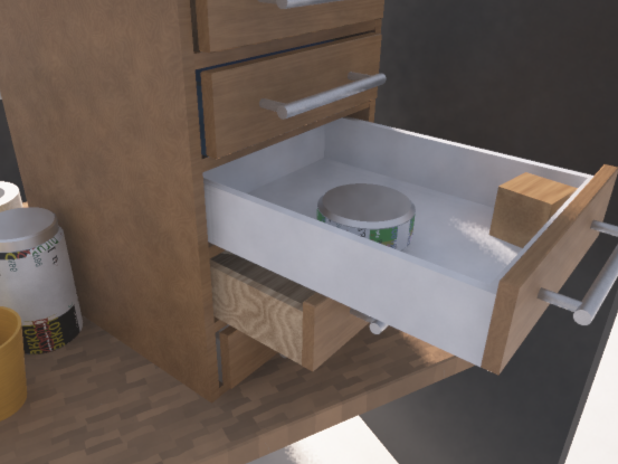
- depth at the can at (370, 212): 0.47m.
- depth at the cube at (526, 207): 0.48m.
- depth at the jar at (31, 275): 0.57m.
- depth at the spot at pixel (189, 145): 0.44m.
